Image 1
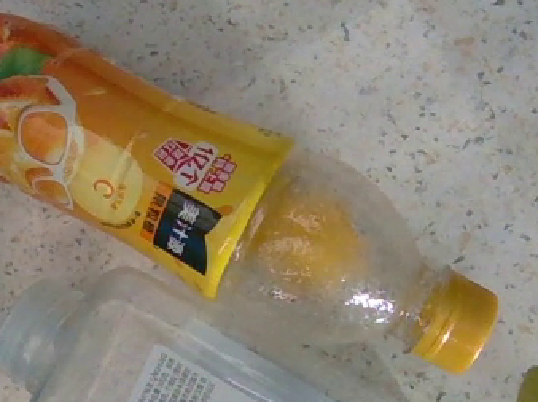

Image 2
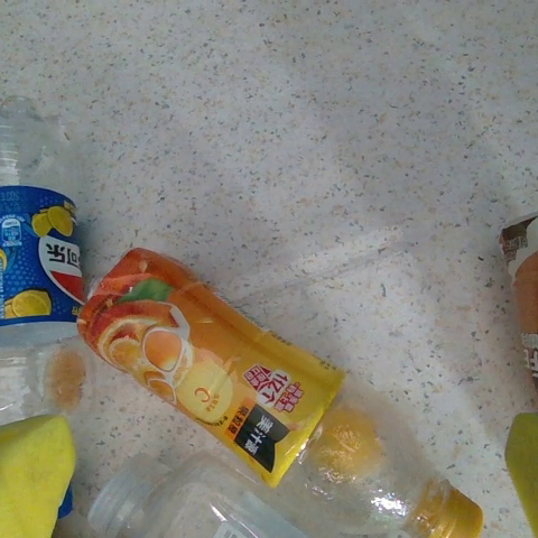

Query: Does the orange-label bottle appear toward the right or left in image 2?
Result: left
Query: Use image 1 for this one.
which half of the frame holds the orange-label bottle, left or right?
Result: left
